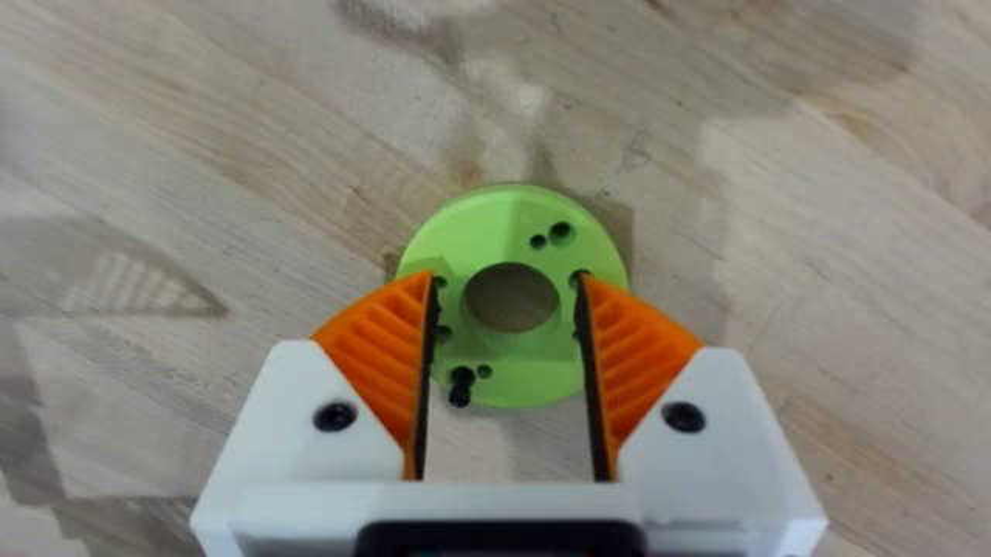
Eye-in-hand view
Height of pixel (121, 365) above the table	0.0 cm
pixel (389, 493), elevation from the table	15.0 cm
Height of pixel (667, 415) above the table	12.8 cm
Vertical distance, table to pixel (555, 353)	1.8 cm
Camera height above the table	21.3 cm
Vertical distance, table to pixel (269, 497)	15.0 cm
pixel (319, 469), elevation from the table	14.4 cm
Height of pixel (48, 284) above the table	0.0 cm
